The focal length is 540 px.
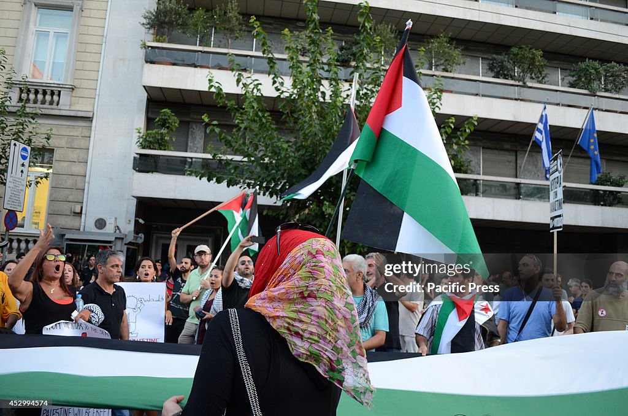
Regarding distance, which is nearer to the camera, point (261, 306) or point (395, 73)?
point (261, 306)

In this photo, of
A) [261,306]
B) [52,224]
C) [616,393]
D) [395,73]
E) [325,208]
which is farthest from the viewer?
[52,224]

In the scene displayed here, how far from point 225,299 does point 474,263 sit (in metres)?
3.31

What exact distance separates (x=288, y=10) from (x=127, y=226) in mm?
9089

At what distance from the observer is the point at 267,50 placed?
35.6ft

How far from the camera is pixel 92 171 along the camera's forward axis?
16453mm

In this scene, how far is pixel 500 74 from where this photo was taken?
19484 mm

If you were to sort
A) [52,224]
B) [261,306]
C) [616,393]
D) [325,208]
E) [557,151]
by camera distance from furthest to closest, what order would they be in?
1. [557,151]
2. [52,224]
3. [325,208]
4. [616,393]
5. [261,306]

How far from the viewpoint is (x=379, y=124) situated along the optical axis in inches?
165

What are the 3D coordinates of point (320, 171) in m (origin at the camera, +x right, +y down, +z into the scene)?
(0.07, -0.40, 5.96)

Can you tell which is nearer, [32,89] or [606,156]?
[32,89]

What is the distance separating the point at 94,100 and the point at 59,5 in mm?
3368

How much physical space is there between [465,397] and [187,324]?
15.7ft

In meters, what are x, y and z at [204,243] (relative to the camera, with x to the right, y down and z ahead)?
(-3.54, 1.16, 17.42)

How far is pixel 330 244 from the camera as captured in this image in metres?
1.89

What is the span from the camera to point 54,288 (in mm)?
4953

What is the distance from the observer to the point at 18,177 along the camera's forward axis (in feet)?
25.4

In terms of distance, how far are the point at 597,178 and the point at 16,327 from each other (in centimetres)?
1842

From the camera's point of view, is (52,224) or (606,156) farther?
(606,156)

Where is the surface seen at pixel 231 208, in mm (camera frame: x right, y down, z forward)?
(-1562, 17, 10195)

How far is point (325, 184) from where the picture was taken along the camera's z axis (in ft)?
33.2

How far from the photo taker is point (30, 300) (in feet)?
15.6

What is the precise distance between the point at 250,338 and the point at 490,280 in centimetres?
400
